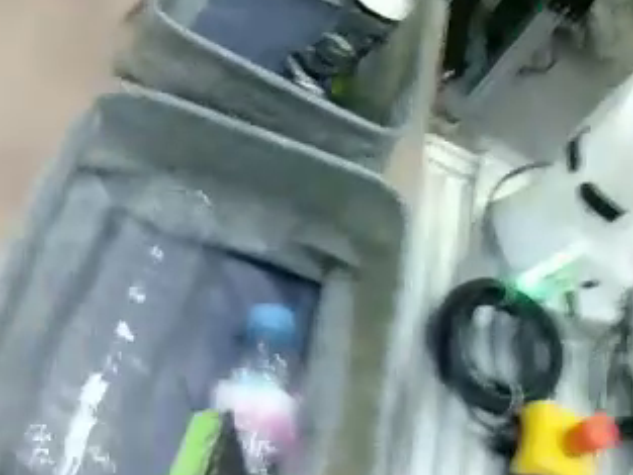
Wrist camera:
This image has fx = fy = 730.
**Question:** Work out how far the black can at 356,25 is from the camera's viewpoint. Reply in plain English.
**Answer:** The z-distance from the camera to the black can at 356,25 is 0.57 m.

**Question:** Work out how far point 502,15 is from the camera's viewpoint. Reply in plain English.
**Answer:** The z-distance from the camera to point 502,15 is 1.98 m.

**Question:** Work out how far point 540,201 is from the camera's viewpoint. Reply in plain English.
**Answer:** The z-distance from the camera to point 540,201 is 0.79 m.

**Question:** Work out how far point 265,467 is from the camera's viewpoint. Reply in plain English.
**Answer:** The z-distance from the camera to point 265,467 is 0.41 m.

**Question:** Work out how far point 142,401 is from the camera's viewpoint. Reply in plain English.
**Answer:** The z-distance from the camera to point 142,401 is 0.44 m.

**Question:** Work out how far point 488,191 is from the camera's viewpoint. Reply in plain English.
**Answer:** The z-distance from the camera to point 488,191 is 0.90 m.

